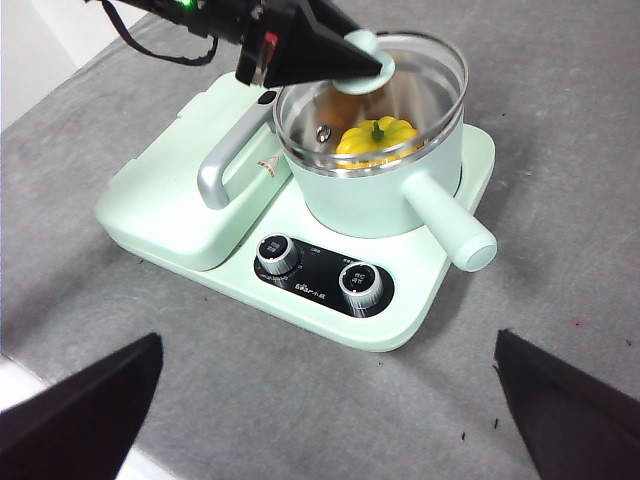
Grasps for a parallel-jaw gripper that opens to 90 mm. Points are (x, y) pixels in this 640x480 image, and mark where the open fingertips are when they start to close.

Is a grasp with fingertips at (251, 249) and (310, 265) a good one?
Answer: Yes

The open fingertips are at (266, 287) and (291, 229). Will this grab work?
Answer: No

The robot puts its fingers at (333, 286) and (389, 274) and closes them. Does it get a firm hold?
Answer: Yes

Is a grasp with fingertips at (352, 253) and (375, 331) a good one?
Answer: No

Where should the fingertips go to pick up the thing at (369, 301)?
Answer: [[331, 299], [394, 280]]

